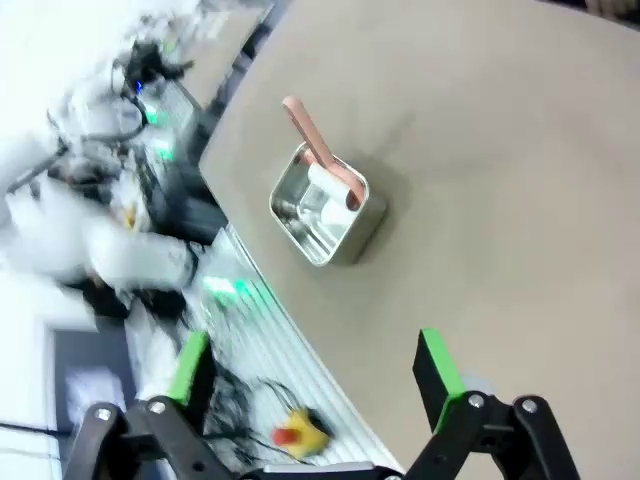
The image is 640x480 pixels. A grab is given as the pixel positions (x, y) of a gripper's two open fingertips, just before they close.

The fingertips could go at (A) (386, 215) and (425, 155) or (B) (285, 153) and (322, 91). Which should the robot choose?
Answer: B

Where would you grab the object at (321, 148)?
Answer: [[275, 164], [313, 103]]

